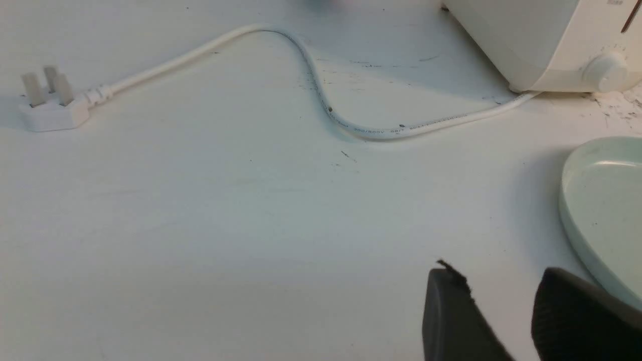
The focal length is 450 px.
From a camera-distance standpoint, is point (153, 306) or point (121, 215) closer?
point (153, 306)

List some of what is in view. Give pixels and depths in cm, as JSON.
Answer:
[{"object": "plug", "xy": [50, 102], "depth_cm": 29.3}]

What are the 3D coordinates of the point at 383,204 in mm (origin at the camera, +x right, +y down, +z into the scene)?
(39, 12, 293)

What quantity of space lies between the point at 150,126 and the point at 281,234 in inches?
5.01

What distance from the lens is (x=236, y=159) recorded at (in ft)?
0.987

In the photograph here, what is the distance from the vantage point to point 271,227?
265mm

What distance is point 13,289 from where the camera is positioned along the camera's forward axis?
21.8cm

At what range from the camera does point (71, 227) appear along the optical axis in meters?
0.246

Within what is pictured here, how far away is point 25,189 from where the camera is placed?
10.24 inches

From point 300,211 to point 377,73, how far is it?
0.602ft

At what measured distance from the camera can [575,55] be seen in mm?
360

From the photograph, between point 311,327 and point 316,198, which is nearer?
point 311,327

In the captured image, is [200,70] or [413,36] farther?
[413,36]

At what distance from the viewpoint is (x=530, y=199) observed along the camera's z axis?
1.039 feet

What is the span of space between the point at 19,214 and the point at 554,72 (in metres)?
0.389

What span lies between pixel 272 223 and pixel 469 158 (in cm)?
16.2

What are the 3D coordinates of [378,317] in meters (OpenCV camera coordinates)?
(0.029, 0.068, 0.235)

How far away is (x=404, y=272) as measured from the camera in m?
0.257
